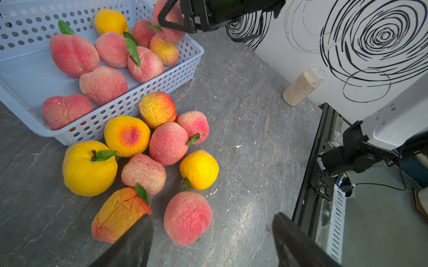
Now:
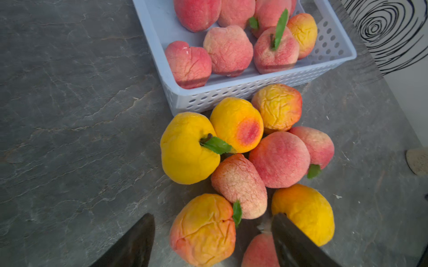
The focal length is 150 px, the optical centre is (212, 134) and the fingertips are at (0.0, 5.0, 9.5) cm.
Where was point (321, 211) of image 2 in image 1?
[198, 160]
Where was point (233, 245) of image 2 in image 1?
[141, 212]
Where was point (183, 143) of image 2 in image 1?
[72, 165]
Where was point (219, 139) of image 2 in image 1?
[105, 151]
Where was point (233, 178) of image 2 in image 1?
[129, 171]
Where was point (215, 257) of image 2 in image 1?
[129, 226]
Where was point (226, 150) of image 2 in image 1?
[115, 155]
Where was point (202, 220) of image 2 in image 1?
[110, 208]
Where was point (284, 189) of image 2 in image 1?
[181, 160]
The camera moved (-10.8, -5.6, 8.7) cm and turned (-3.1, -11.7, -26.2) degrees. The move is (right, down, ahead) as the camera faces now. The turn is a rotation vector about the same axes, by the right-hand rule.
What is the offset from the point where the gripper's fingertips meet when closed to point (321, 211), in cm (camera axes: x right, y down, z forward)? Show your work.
In image 1: (198, 160)
Lens distortion: small
With the camera's turn undone = (198, 160) rotated by (3.1, 11.7, 26.2) degrees = (220, 150)
Disparity in x = 220 − 321 = -101 px
Pixels from centre = 220 − 212 = 8 px
Depth = (focal length × move right − pixels from centre × move ahead) ÷ disparity = (150 × (-10.8) − 8 × 8.7) ÷ (-101) = (-1620 − 69.6) ÷ (-101) = -1689.6 ÷ (-101) = 16.7 cm
Right of the camera ≈ 12.2 cm
Down from the camera ≈ 8.0 cm
From the fingertips = (right, down, depth) − fingertips = (12.2, 8.0, 16.7) − (0.0, 5.0, 9.5) = (12.2, 3.0, 7.2) cm
Between the fingers? no
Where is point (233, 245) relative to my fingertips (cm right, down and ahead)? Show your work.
In image 1: (141, 212)
Lens distortion: small
With the camera's turn undone = (141, 212) rotated by (3.1, 11.7, 26.2) degrees = (154, 168)
Disparity in x = 154 − 233 = -79 px
Pixels from centre = 154 − 212 = -58 px
Depth = (focal length × move right − pixels from centre × move ahead) ÷ disparity = (150 × (-10.8) − (-58) × 8.7) ÷ (-79) = (-1620 − (-504.6)) ÷ (-79) = -1115.4 ÷ (-79) = 14.1 cm
Right of the camera ≈ 2.0 cm
Down from the camera ≈ 9.8 cm
From the fingertips = (right, down, depth) − fingertips = (2.0, 9.8, 14.1) − (0.0, 5.0, 9.5) = (2.0, 4.8, 4.6) cm
Between the fingers? no
